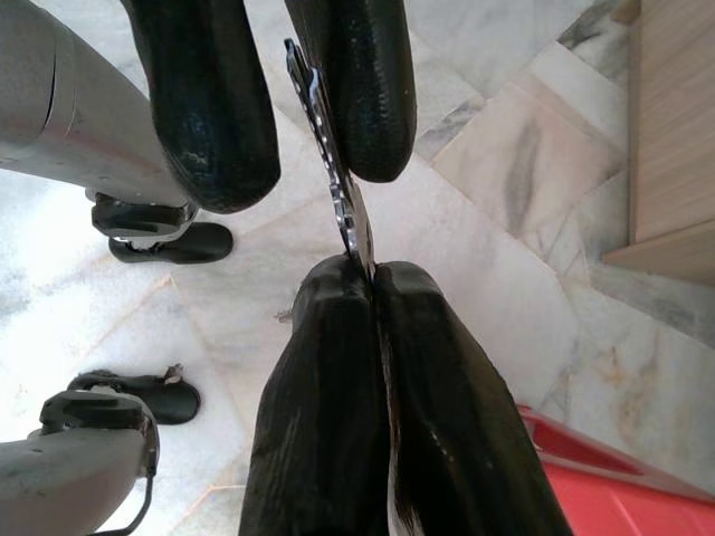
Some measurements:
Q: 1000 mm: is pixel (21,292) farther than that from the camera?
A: No
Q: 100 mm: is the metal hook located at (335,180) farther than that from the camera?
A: No
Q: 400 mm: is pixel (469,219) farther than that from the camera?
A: Yes
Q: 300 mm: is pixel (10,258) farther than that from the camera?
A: Yes
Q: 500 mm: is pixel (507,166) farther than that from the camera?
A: Yes
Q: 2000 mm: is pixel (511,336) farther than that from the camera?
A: No
